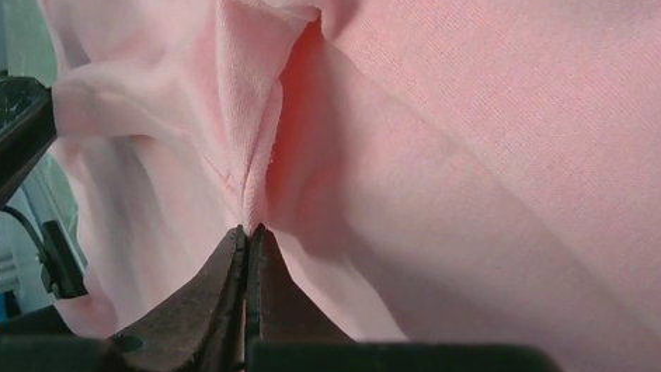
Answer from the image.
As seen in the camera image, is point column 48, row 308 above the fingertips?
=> No.
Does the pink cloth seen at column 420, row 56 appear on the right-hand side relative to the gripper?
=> Yes.
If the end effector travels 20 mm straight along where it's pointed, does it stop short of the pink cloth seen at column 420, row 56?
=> No.
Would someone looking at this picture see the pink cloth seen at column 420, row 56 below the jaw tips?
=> No.
